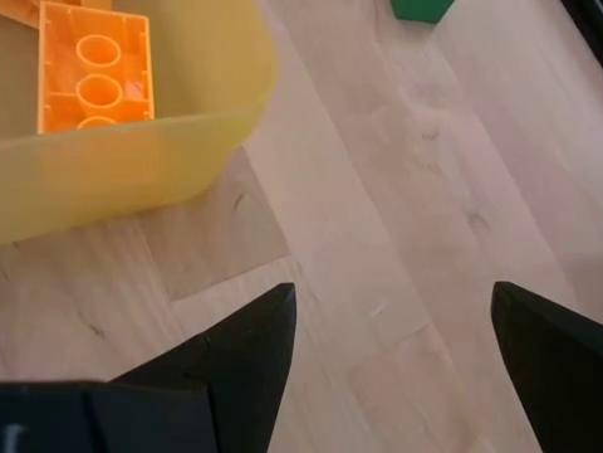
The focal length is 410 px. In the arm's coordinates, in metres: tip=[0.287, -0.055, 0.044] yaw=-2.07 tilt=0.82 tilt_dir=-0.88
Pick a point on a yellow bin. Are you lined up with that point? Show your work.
Yellow bin: at (38, 184)
Where the gripper would land if it went straight down: (328, 326)
Error right in the picture ≈ -0.087 m
Error up in the picture ≈ 0.020 m
Picture right, in the arm's axes = (cos(yaw), sin(yaw)) = (cos(-2.07), sin(-2.07)) = (-0.479, -0.878)
Picture up, in the arm's axes = (-sin(yaw), cos(yaw)) = (0.878, -0.479)
Move = error right * picture right + error up * picture up = -0.087 * (-0.479, -0.878) + 0.020 * (0.878, -0.479) = (0.059, 0.067) m
Goal = tip + move = (0.287, -0.055) + (0.059, 0.067) = (0.346, 0.012) m
Distance to move = sqrt(0.059^2 + 0.067^2) = 0.089 m
Lined up (within 0.02 m)? 0.089 >= 0.02, so no
